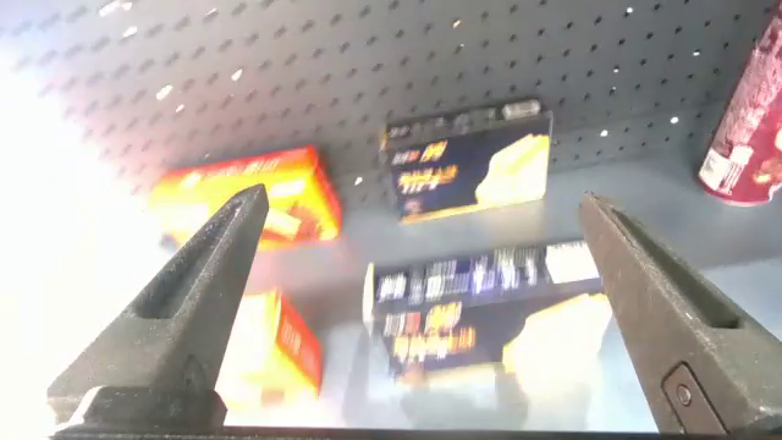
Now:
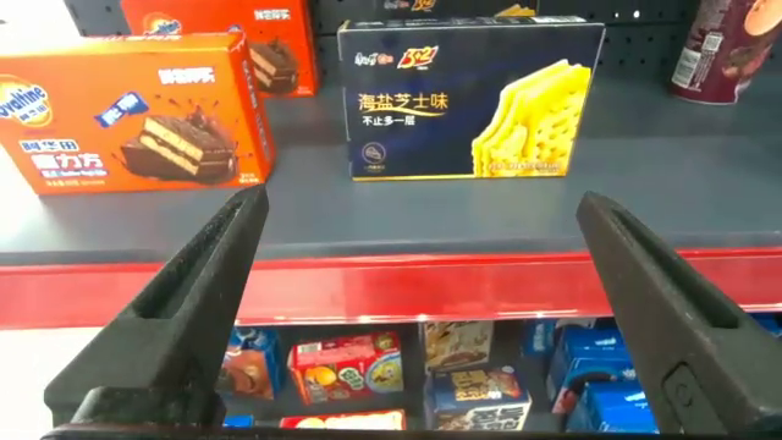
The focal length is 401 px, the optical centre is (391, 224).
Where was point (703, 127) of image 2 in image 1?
[734, 248]
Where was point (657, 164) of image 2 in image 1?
hidden
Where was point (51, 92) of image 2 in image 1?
hidden
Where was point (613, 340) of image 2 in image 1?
hidden
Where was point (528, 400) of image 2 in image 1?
out of view
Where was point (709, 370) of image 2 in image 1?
on the gripper
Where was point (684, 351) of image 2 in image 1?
on the gripper
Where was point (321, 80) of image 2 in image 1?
[343, 208]
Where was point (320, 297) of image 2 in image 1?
out of view
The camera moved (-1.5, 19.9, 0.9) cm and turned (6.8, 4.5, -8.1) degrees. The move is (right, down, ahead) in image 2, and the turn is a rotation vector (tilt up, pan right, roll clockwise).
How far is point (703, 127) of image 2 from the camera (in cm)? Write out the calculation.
Match in image 1: (734, 248)
Lens distortion: small
Without the rotation = (734, 248) rotated by (-6.8, -4.5, 8.1) degrees = (679, 338)
Disparity in y = 338 - 127 = 211 px
Pixels from centre = 338 - 224 = 114 px
Depth = (focal length × move down - pixels from centre × move ahead) / disparity = (401 × 19.9 - 114 × 0.9) / 211 = (7979.9 - 102.6) / 211 = 7877.3 / 211 = 37.3 cm
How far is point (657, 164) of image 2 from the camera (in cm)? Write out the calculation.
Match in image 1: hidden, so can't triangulate
Depth by eye ≈ 32.0 cm
